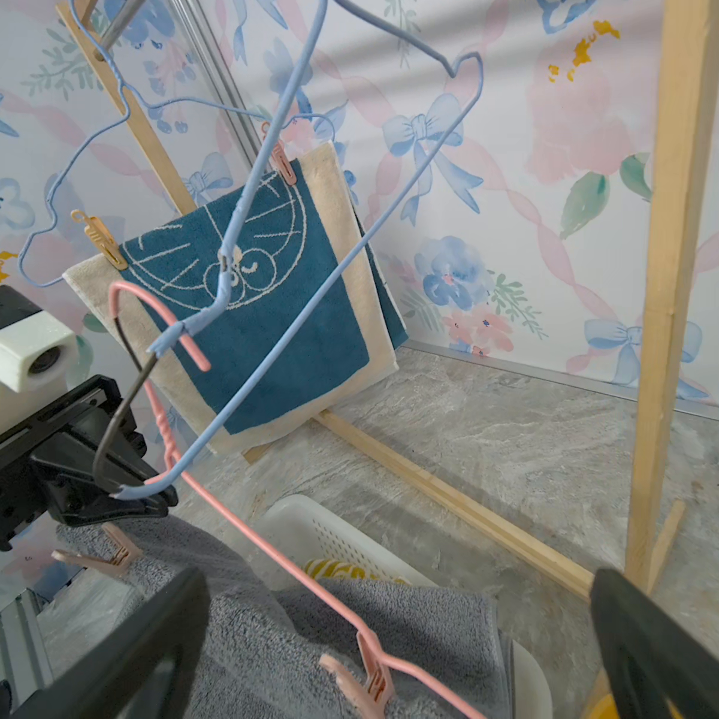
Report the horizontal and vertical correction that brings the gripper in line with the grey towel at <272, 633>. Reply in plain English.
=> I'd say 3.4 inches left and 6.8 inches down.
What distance separates the grey towel at <272, 633> from the camera? Reply in plain English.
=> Somewhere near 10.2 inches.
